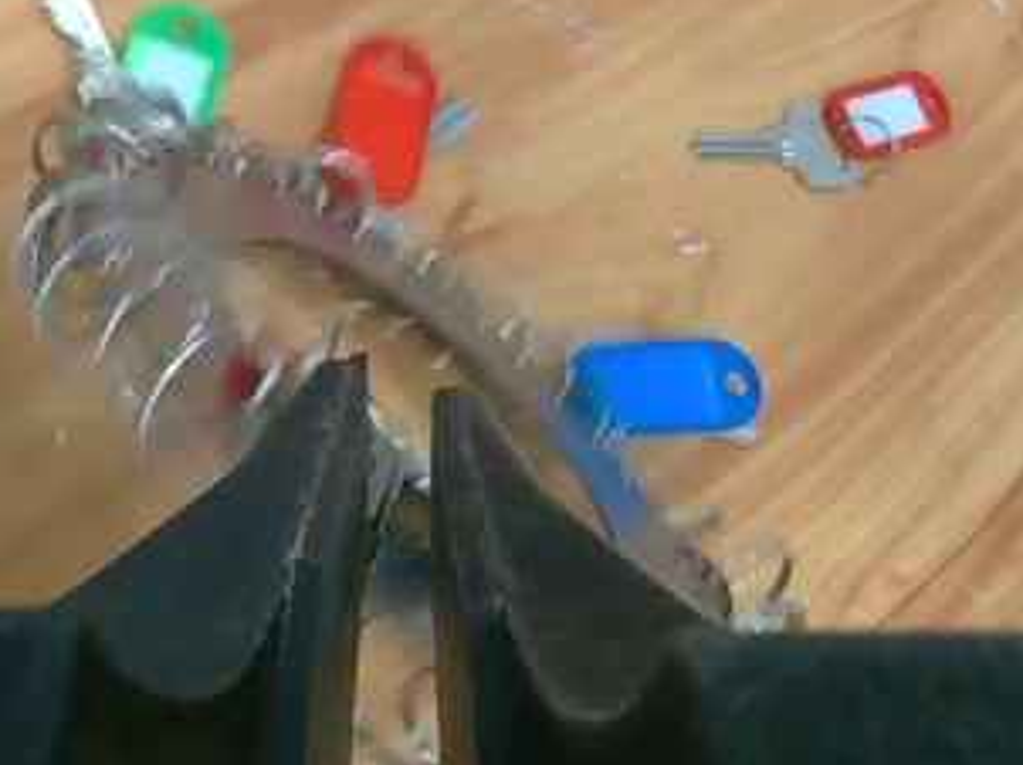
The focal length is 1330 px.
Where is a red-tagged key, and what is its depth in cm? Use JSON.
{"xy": [387, 82], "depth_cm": 30.1}
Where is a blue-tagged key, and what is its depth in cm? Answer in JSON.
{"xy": [658, 387], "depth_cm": 29.6}
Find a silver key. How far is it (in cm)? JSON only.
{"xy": [801, 140], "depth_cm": 35.4}
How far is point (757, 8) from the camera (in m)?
0.37
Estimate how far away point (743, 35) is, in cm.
36.0
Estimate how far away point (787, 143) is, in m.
0.35
